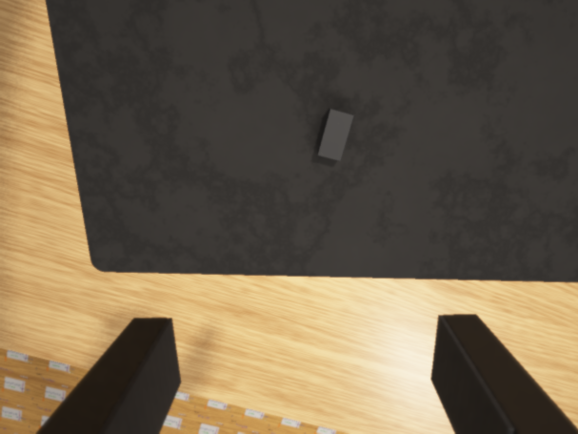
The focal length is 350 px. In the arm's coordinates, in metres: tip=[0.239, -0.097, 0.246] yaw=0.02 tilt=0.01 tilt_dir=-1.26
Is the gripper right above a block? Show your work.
Block: at (334, 134)
Going straight down, the gripper lands at: (302, 151)
Gap right in the picture ≈ 0.033 m
Gap up in the picture ≈ 0.018 m
Picture right, in the arm's axes = (cos(yaw), sin(yaw)) = (cos(0.02), sin(0.02)) = (1.000, 0.020)
Picture up, in the arm's axes = (-sin(yaw), cos(yaw)) = (-0.020, 1.000)
Move = gap right × picture right + gap up × picture up = 0.033 × (1.000, 0.020) + 0.018 × (-0.020, 1.000) = (0.033, 0.019) m
Target = tip + move = (0.239, -0.097) + (0.033, 0.019) = (0.272, -0.078) m
Length of the move = √(0.033² + 0.019²) = 0.038 m
Lined up (within 0.02 m)? 0.038 ≥ 0.02, so no
